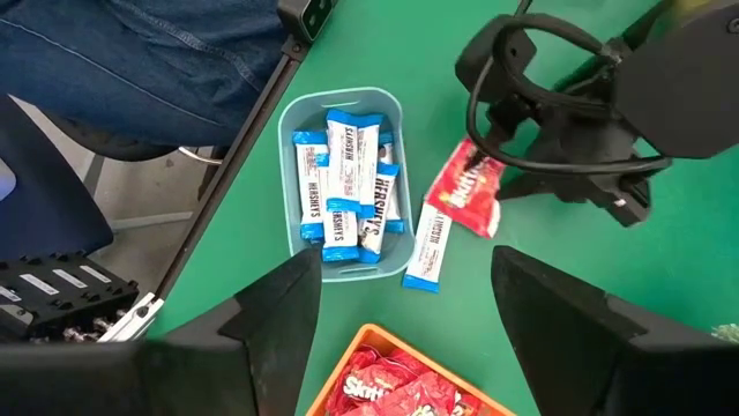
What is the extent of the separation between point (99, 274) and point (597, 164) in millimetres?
611

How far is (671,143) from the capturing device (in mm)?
175

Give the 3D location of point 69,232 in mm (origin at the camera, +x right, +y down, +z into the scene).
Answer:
(-540, 45, 677)

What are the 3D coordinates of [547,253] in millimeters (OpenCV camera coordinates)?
(173, 44, 358)

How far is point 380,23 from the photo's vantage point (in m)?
0.370

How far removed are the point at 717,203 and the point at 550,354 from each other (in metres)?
0.402

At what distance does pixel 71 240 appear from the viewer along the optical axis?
674mm

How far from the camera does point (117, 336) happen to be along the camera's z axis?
343mm

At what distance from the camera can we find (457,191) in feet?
1.152

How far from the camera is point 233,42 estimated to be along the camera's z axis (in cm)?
38.6

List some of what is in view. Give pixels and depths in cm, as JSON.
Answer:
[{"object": "orange tray", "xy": [375, 346], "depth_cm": 34.7}, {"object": "blue-and-white candy", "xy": [426, 245], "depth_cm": 35.3}, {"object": "teal tray", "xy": [342, 95], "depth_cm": 31.4}]

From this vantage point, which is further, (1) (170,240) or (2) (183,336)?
(1) (170,240)

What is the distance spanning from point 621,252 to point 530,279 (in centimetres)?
34.1

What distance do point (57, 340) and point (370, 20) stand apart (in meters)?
0.491

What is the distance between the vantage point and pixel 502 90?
270mm

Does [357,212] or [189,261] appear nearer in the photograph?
[357,212]

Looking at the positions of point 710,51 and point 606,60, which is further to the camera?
point 606,60

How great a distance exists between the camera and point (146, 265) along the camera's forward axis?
1.152 meters
